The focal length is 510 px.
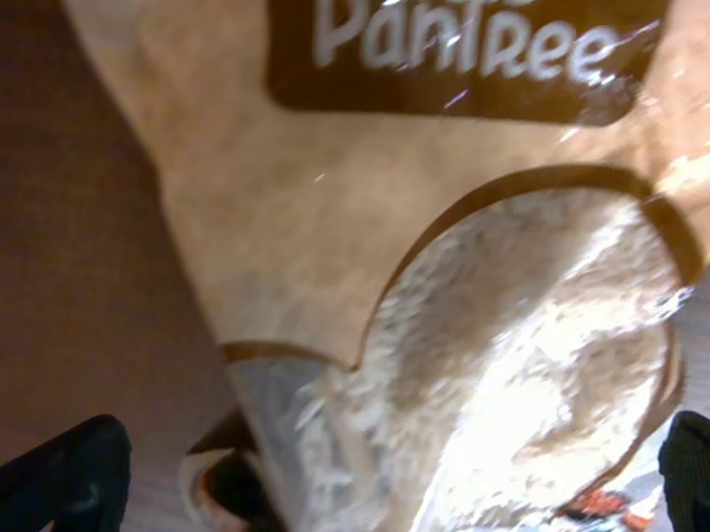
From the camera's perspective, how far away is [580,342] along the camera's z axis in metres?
0.108

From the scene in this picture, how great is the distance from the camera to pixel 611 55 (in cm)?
8.6

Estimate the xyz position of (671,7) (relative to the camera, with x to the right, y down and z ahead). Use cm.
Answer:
(5.5, -4.5, 8.2)

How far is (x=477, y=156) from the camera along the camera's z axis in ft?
0.314

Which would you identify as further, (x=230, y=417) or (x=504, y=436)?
(x=230, y=417)

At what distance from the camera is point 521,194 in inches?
3.84

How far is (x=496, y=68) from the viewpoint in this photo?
8.9 cm

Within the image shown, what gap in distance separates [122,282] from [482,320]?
9.1 cm

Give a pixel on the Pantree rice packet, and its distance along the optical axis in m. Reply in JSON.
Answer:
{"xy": [444, 340], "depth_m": 0.103}

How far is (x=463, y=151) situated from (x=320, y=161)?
27 mm

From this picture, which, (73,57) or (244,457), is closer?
(73,57)

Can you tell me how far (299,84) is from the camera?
9.0cm

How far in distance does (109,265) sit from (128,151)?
0.029 m

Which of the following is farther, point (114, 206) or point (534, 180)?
point (114, 206)

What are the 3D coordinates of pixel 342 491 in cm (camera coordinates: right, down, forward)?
(-0.2, 4.7, 10.8)

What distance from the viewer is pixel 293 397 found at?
0.334 feet

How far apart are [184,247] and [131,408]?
0.070 metres

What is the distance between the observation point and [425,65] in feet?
0.294
